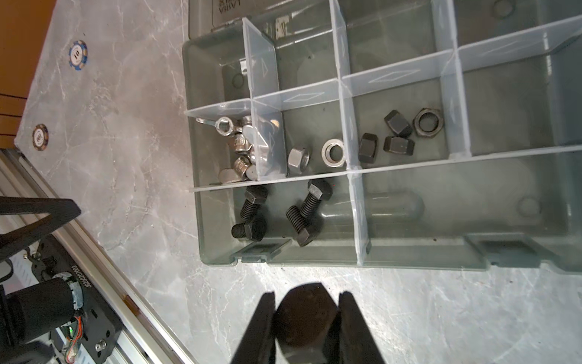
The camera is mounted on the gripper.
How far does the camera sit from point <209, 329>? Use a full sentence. Seen from the camera, point <209, 329> lies at a depth of 31.0 centimetres.
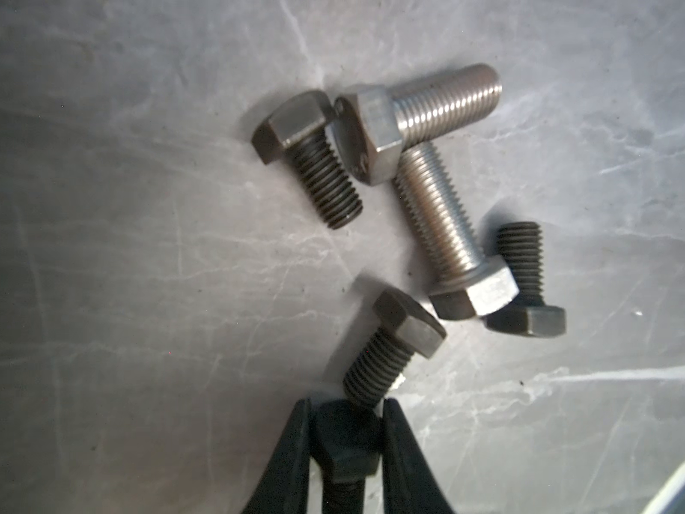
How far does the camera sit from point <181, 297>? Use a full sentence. Seen from the camera, point <181, 297> lies at a depth of 9.2 centimetres.
